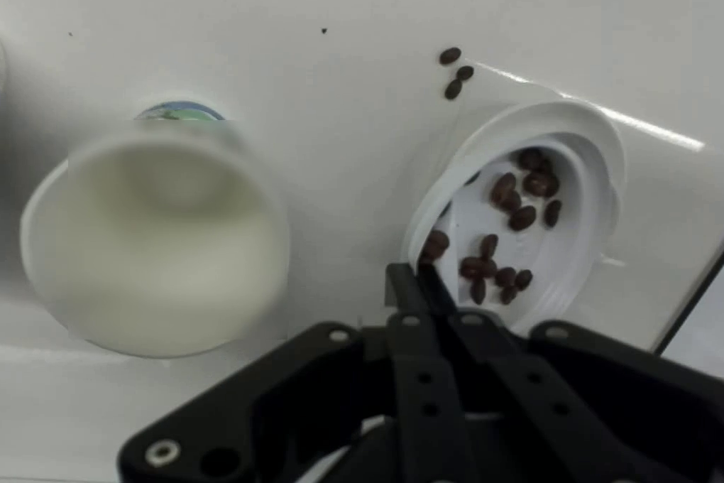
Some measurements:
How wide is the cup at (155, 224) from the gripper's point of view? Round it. 9 centimetres
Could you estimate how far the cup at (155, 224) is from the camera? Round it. 27 centimetres
